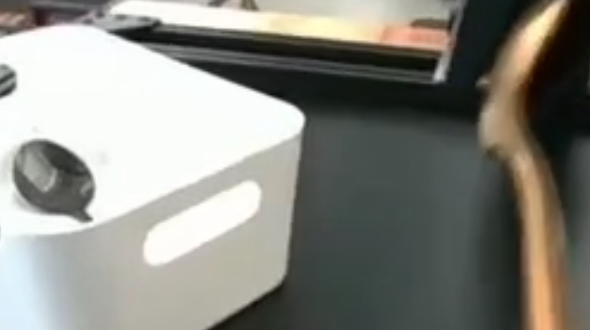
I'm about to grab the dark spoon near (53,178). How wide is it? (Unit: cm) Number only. 4.2
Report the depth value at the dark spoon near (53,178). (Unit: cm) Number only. 40.6
